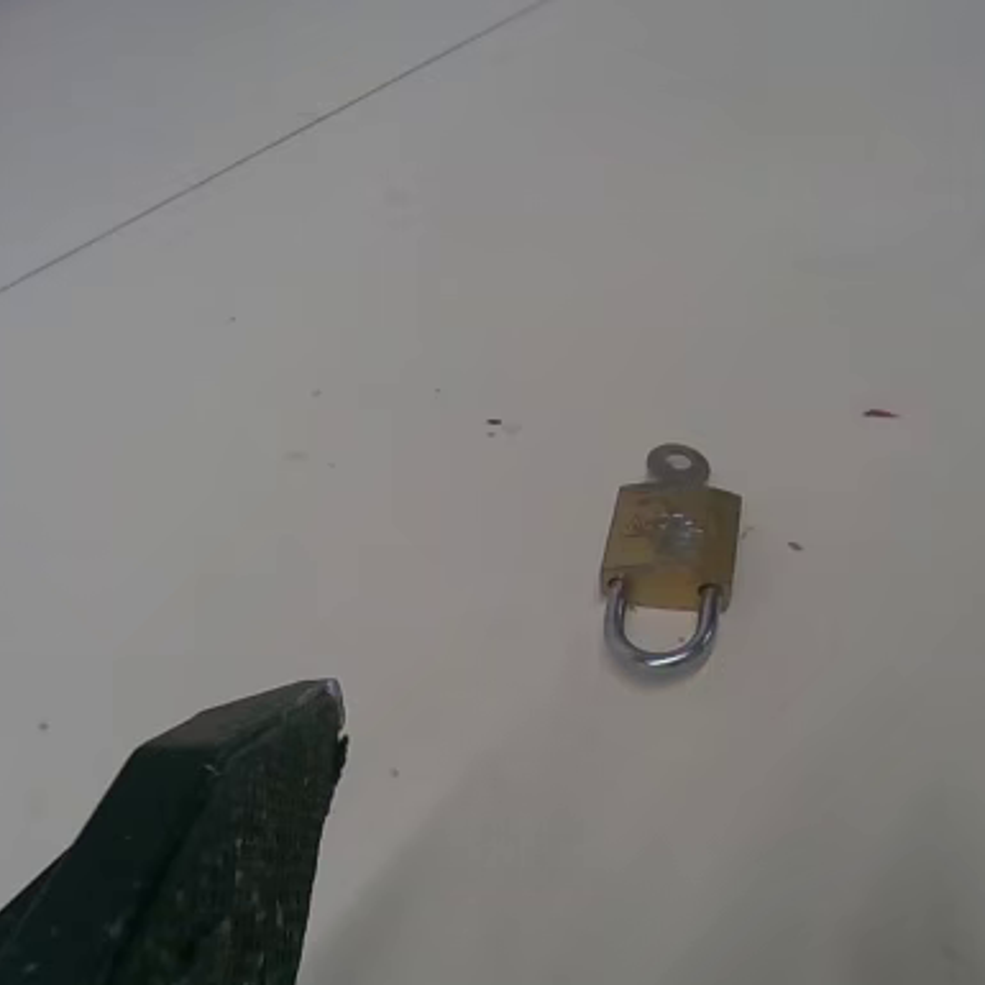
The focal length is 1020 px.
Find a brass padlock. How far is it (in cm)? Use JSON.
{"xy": [674, 530], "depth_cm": 18.2}
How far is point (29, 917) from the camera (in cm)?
6.2
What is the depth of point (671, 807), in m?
0.155
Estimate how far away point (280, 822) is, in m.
0.085
